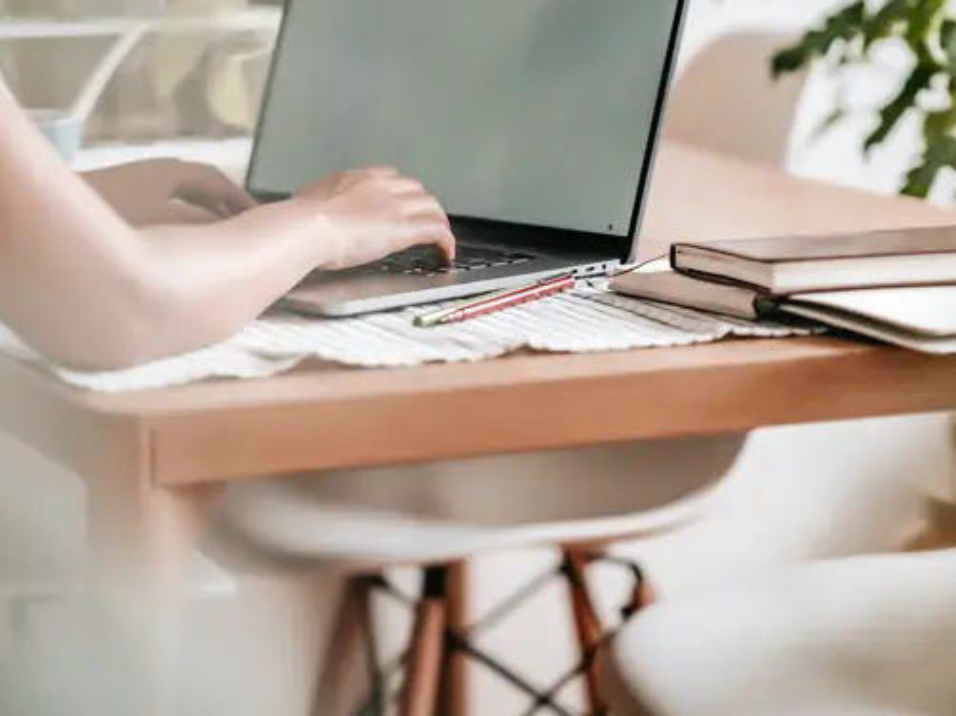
[INFO] depth to the laptop (m): 1.7
[INFO] the white woven placemat observed depth (m): 1.4
[INFO] line length the white woven placemat at (345, 338) to the laptop keyboard at (458, 265) (m): 0.2
